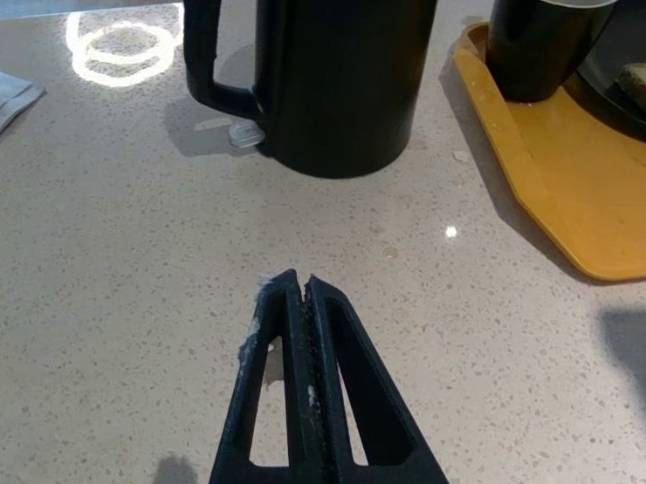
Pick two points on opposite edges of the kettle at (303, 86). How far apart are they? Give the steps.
Real size ≈ 17.1 cm
Edges: (188, 86), (419, 86)
Apparent size = 419 - 188 = 231 px
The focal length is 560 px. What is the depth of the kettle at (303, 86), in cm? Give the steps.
Distance from the camera = focal length · real size / apparent size = 560 · 17.1 / 231 = 41.5 cm
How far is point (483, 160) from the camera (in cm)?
47.8
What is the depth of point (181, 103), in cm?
51.8
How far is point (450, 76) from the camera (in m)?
0.532
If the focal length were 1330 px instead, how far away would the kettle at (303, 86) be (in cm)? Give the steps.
Distance from the camera = focal length · real size / apparent size = 1330 · 17.1 / 231 = 98.5 cm
